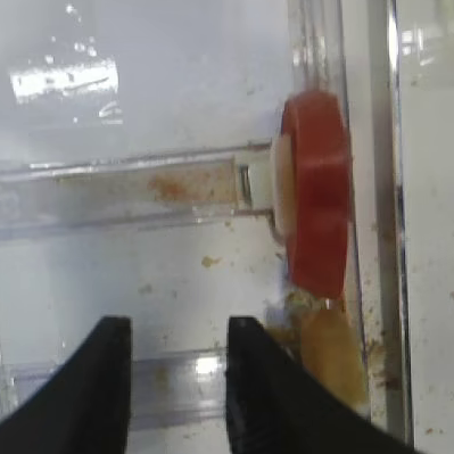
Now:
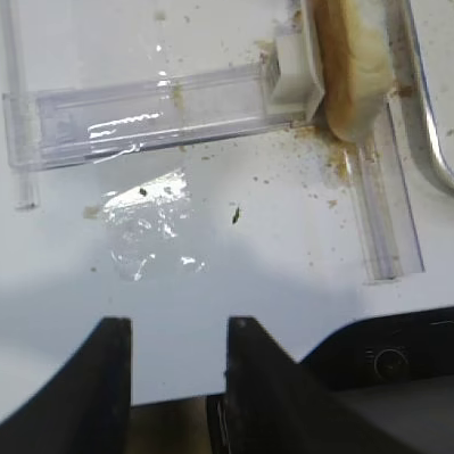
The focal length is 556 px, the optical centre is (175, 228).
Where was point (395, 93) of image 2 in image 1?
[382, 384]
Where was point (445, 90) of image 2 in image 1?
[431, 390]
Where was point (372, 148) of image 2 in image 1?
hidden
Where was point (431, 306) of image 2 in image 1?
out of view
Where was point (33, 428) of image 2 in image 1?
on the gripper
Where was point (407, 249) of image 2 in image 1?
out of view
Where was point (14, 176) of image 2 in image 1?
out of view
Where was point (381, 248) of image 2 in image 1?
out of view
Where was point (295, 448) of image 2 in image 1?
on the gripper
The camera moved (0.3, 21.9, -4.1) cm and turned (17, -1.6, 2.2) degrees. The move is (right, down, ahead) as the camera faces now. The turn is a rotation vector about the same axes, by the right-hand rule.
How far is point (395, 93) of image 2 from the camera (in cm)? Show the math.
Same point in image 1: (382, 384)
Lens distortion: small
Without the rotation = (382, 384) rotated by (-17, 1.6, -2.2) degrees = (441, 578)
Shift in y = 578 − 93 = 485 px
Pixels from centre = 578 − 228 = 350 px
Depth = (focal length × move down − pixels from centre × move ahead) ÷ shift = (556 × 21.9 − 350 × (-4.1)) ÷ 485 = (12176.4 − (-1435)) ÷ 485 = 13611.4 ÷ 485 = 28.1 cm
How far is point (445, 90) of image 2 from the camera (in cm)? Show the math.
Same point in image 1: (431, 390)
Lens distortion: small
Without the rotation = (431, 390) rotated by (-17, 1.6, -2.2) degrees = (500, 584)
Shift in y = 584 − 90 = 494 px
Pixels from centre = 584 − 228 = 356 px
Depth = (focal length × move down − pixels from centre × move ahead) ÷ shift = (556 × 21.9 − 356 × (-4.1)) ÷ 494 = (12176.4 − (-1459.6)) ÷ 494 = 13636 ÷ 494 = 27.6 cm
